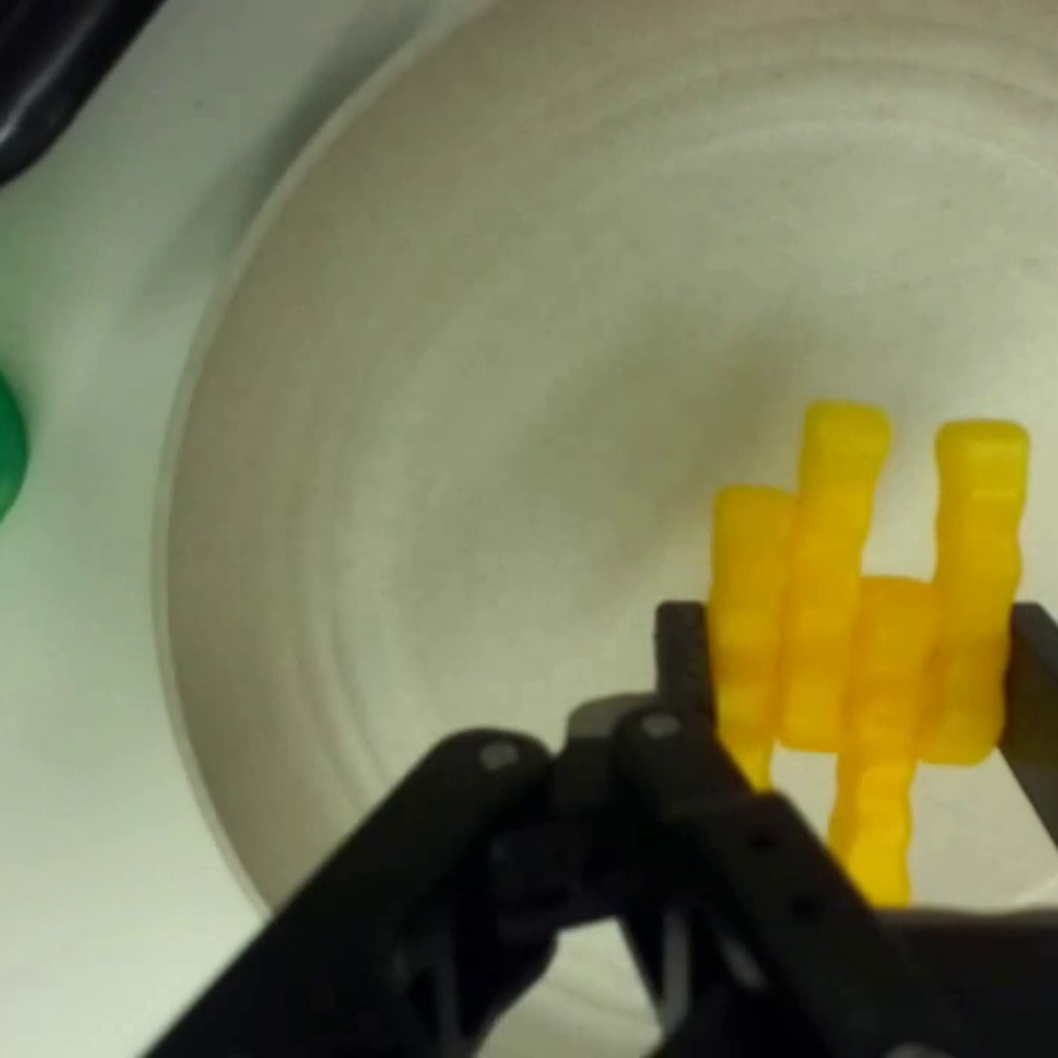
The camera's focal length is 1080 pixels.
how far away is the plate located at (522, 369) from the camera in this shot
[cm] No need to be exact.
21 cm
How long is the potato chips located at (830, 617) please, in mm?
52 mm
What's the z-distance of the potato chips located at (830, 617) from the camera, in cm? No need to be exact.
16 cm
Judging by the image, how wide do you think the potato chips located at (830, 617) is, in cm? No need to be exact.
1 cm
